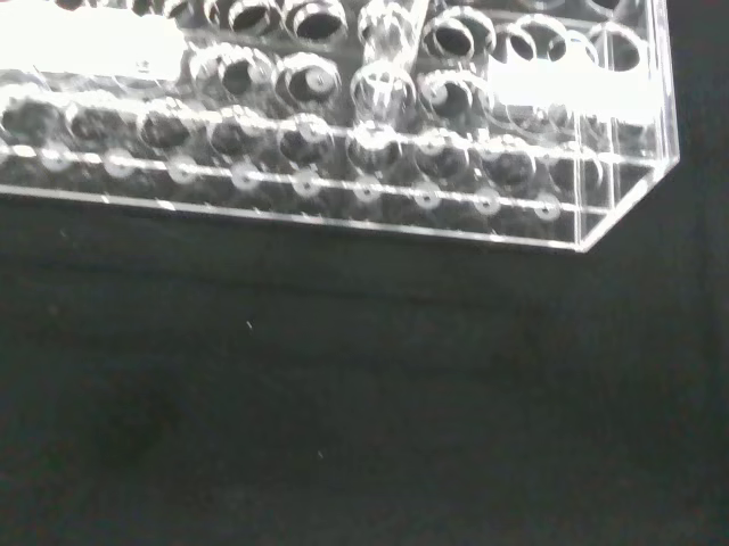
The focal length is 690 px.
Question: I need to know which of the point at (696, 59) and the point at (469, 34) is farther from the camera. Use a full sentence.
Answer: Seen from the camera, of the point at (696, 59) and the point at (469, 34) the further one is the point at (696, 59).

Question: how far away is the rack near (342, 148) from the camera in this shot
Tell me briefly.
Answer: The depth of the rack near (342, 148) is 244 mm.

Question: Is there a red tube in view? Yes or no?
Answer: No

